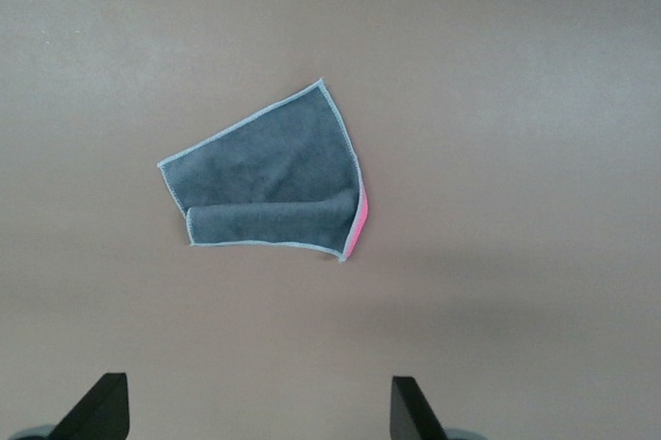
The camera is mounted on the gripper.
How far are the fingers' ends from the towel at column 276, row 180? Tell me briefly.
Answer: Measured at the fingertips, my distance to the towel at column 276, row 180 is 17 in.
